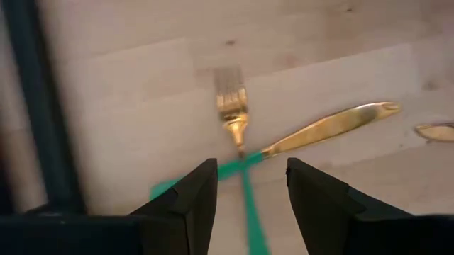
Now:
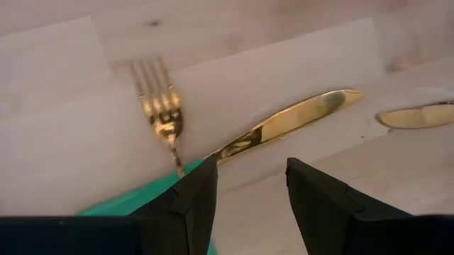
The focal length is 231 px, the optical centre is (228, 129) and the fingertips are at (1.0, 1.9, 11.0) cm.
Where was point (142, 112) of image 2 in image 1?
[216, 110]
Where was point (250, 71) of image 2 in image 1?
[302, 82]
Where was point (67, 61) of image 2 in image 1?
[166, 68]
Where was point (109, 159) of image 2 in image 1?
[186, 144]
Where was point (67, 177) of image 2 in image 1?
[152, 156]
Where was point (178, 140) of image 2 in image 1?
[241, 134]
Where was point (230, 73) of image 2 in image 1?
[286, 83]
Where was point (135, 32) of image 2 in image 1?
[217, 49]
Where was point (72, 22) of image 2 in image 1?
[172, 41]
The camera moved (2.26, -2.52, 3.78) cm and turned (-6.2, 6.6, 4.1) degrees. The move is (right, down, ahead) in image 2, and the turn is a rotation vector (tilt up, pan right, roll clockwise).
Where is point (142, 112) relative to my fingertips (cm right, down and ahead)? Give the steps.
Match in image 1: (216, 110)
Lens distortion: small
Corrected for the turn = (216, 110) rotated by (6.2, -6.6, -4.1) degrees = (186, 86)
Disparity in x = 186 − 142 = 44 px
Pixels from centre = 186 − 228 = -42 px
Depth = (focal length × move right − pixels from centre × move ahead) ÷ disparity = (231 × 2.26 − (-42) × 3.78) ÷ 44 = (522.06 − (-158.76)) ÷ 44 = 680.82 ÷ 44 = 15.5 cm
Right of the camera = (x − centre x) × depth ÷ focal length = (142 − 228) × 15.5 ÷ 231 = -5.8 cm
Down from the camera = (y − centre y) × depth ÷ focal length = (112 − 129) × 15.5 ÷ 231 = -1.1 cm
Offset = (right, down, depth) − fingertips = (-5.8, -1.1, 15.5) − (1.0, 1.9, 11.0) = (-6.8, -3.0, 4.5) cm
Would closing now pinch that exact spot? no
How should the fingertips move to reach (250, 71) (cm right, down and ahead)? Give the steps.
Match in image 1: (302, 82)
Lens distortion: small
Corrected for the turn = (302, 82) rotated by (6.2, -6.6, -4.1) degrees = (271, 53)
Disparity in x = 271 − 250 = 21 px
Pixels from centre = 271 − 228 = 43 px
Depth = (focal length × move right − pixels from centre × move ahead) ÷ disparity = (231 × 2.26 − 43 × 3.78) ÷ 21 = (522.06 − 162.54) ÷ 21 = 359.52 ÷ 21 = 17.1 cm
Right of the camera = (x − centre x) × depth ÷ focal length = (250 − 228) × 17.1 ÷ 231 = 1.6 cm
Down from the camera = (y − centre y) × depth ÷ focal length = (71 − 129) × 17.1 ÷ 231 = -4.3 cm
Offset = (right, down, depth) − fingertips = (1.6, -4.3, 17.1) − (1.0, 1.9, 11.0) = (0.6, -6.2, 6.1) cm
Would closing now pinch that exact spot? no
